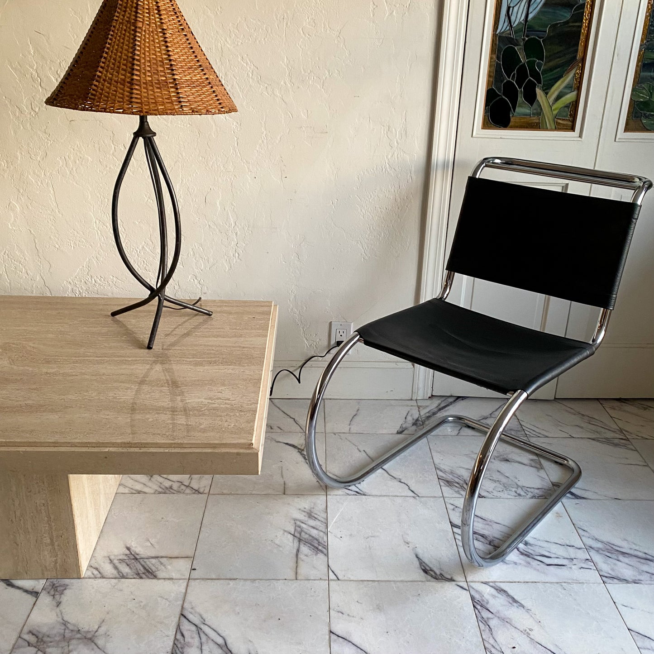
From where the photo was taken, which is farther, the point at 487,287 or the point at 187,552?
the point at 487,287

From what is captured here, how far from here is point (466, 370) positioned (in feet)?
5.00

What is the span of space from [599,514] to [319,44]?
149 cm

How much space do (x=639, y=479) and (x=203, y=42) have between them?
5.71 feet

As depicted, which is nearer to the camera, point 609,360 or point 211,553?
point 211,553

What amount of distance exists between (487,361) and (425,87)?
0.84 metres

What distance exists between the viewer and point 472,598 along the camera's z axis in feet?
4.84

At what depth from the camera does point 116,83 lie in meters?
1.33

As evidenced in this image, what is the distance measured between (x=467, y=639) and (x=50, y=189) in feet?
5.40

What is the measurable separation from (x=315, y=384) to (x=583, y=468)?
892 mm

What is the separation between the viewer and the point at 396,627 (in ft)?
4.57

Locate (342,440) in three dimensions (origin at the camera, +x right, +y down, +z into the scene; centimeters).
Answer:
(5, 35, 204)

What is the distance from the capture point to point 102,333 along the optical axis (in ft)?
5.62

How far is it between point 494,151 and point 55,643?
5.63 ft

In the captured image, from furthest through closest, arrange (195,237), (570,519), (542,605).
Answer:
(195,237)
(570,519)
(542,605)

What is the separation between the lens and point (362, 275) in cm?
211

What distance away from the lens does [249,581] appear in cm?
150

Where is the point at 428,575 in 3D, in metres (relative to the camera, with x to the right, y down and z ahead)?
(0.24, 0.58, 1.54)

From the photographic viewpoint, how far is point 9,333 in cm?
171

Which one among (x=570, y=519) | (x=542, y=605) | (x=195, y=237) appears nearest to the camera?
(x=542, y=605)

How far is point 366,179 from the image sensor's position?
1990 mm

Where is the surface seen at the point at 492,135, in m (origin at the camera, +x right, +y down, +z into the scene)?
(0.50, -0.58, 1.98)

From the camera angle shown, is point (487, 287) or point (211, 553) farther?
point (487, 287)
